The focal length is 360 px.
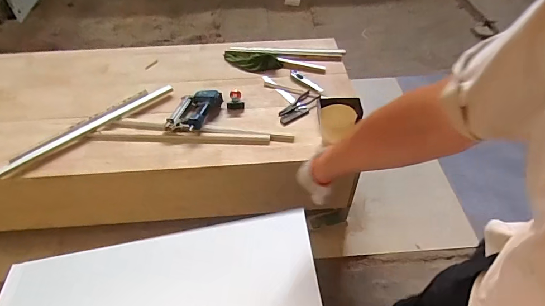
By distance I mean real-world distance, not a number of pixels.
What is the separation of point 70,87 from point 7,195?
0.591 m

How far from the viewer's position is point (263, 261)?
0.969 m

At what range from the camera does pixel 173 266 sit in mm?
965

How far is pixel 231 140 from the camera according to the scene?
1.375 m

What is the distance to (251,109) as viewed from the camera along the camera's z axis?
1.518m

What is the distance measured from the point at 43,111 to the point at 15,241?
600 mm

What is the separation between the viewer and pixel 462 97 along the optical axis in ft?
1.106

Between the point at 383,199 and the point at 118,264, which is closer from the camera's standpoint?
the point at 118,264

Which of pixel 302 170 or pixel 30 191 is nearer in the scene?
pixel 302 170

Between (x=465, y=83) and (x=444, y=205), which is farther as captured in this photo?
(x=444, y=205)

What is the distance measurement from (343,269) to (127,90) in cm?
128.1

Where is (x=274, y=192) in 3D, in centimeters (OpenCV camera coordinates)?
(0.8, 16.5, 147.1)

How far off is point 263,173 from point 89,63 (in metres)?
1.046

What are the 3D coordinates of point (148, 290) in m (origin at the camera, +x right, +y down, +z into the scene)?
(-0.328, 0.363, 0.945)

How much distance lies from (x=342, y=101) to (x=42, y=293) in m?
1.197

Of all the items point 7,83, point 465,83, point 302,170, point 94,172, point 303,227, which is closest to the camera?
point 465,83

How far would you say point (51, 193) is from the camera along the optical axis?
1329 mm

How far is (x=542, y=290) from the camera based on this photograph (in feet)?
0.875

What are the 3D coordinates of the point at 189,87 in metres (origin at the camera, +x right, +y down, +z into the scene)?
(-0.380, -0.299, 1.623)

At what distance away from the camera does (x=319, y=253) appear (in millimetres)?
1664

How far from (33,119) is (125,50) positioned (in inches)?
22.20

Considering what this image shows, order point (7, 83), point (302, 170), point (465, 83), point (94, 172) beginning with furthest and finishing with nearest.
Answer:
point (7, 83) > point (94, 172) > point (302, 170) > point (465, 83)

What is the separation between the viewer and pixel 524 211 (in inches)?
61.25
